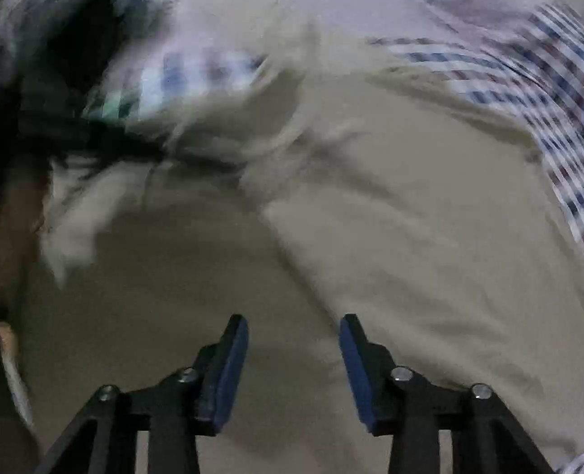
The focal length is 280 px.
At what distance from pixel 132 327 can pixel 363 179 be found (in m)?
0.185

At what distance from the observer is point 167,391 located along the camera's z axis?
0.065 metres

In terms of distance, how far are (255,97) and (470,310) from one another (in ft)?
0.813

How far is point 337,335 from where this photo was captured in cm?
15.0

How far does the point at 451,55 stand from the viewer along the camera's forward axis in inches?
13.10

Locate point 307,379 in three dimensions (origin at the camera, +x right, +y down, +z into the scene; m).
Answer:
(0.008, 0.078, 0.138)

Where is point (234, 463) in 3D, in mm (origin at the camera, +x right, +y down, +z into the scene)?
(-32, 123, 112)

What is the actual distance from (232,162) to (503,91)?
0.448m

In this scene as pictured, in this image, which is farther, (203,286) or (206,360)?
(203,286)

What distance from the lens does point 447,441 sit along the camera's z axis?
0.125 m

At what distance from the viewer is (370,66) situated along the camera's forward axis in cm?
28.0

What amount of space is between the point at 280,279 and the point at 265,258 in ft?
0.053

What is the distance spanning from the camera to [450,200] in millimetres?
191

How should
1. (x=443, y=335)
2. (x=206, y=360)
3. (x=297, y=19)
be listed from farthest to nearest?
(x=297, y=19) > (x=443, y=335) > (x=206, y=360)

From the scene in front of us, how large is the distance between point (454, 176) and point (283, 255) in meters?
0.162

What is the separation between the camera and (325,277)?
0.164 metres

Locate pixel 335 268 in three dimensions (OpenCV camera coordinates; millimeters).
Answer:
(26, 19, 167)

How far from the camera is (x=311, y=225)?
179 millimetres

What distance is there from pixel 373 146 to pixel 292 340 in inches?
6.33

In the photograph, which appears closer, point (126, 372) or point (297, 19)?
point (126, 372)

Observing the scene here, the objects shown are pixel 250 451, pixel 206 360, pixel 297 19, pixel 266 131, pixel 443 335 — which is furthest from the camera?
pixel 297 19

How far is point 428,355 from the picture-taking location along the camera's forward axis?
0.144 meters

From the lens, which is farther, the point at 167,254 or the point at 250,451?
the point at 167,254
